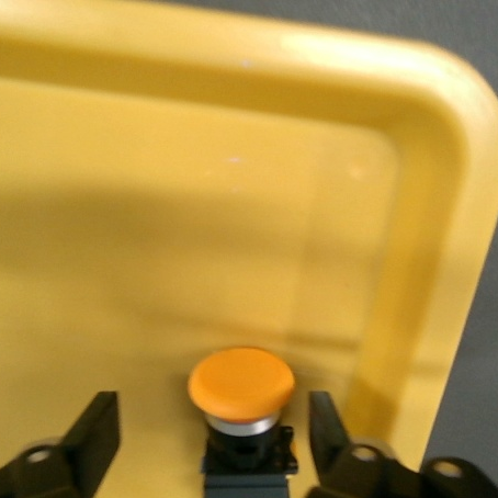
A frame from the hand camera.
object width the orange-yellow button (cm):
3.9
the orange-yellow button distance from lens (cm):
15.5
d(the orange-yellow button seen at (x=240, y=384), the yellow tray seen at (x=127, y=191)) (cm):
8.3
